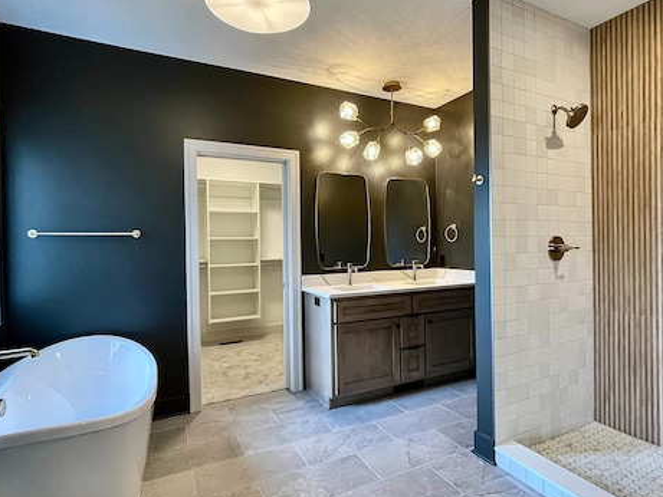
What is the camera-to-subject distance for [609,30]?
2339 millimetres

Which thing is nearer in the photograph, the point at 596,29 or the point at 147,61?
the point at 596,29

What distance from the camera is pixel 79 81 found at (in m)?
2.70

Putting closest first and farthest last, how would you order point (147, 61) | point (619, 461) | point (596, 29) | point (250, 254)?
point (619, 461) → point (596, 29) → point (147, 61) → point (250, 254)

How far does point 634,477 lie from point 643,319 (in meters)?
0.88

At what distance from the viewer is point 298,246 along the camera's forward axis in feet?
10.8

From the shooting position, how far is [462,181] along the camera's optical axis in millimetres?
3630

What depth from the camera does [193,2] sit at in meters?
2.24

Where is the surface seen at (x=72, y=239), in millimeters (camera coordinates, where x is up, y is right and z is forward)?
(63, -1724, 2663)

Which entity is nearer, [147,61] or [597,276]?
[597,276]

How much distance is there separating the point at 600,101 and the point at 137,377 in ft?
11.0

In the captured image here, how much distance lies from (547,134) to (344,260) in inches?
75.0

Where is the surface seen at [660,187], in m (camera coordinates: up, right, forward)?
(0.35, 1.90, 2.08)

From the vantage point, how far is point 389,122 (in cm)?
370

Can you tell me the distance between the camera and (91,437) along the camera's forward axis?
56.3 inches

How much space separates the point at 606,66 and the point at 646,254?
1.23m

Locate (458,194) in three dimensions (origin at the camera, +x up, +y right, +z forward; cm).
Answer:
(53, 126, 369)

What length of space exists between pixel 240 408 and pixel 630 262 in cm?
288

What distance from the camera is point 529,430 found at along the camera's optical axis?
222cm

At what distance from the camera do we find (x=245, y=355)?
437 centimetres

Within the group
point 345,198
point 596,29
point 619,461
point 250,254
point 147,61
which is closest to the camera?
point 619,461

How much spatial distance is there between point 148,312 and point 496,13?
9.77 feet
